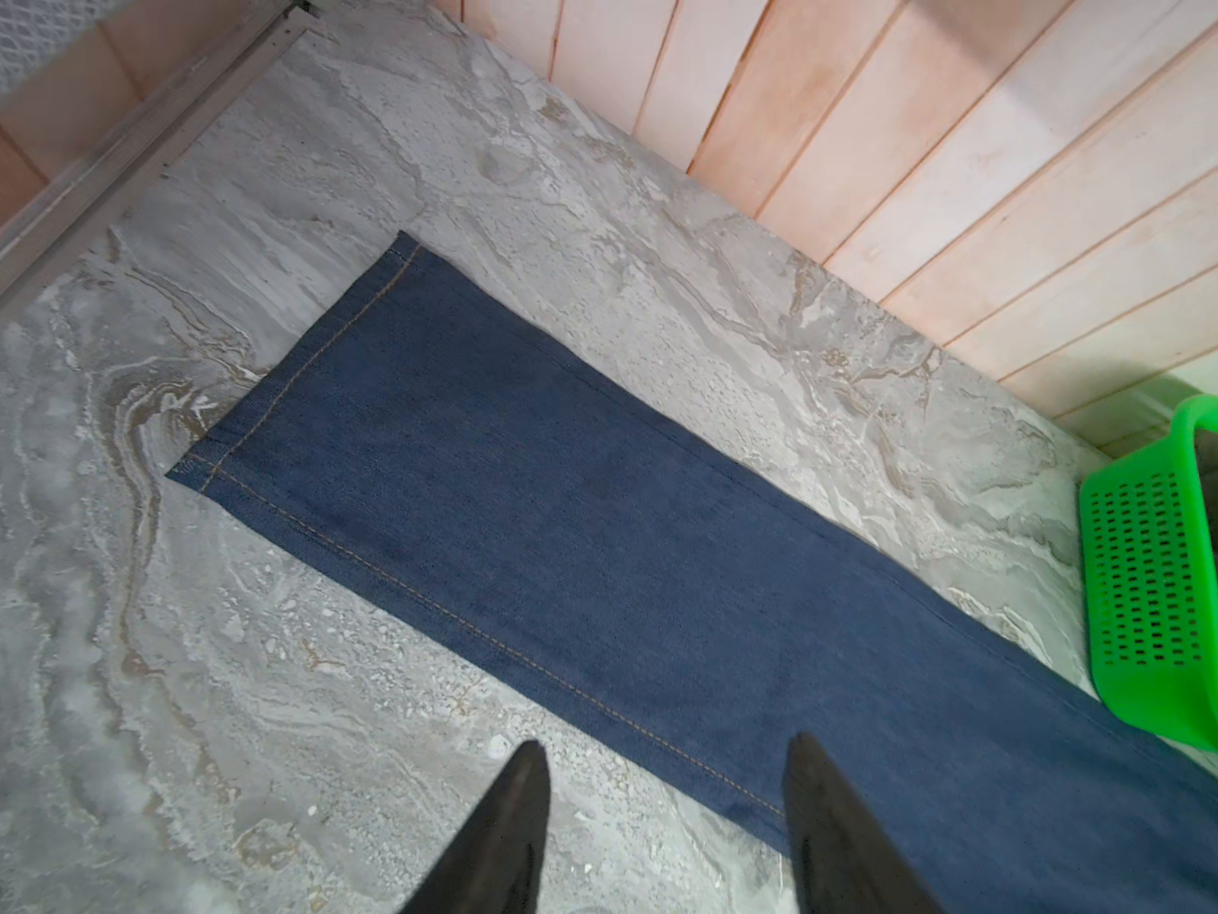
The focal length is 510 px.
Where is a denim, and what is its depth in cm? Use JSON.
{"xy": [434, 455], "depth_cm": 27.3}
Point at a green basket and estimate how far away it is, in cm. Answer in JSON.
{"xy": [1160, 655], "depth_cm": 35.8}
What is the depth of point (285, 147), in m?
0.286
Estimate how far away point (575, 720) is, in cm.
26.5
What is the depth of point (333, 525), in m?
0.248
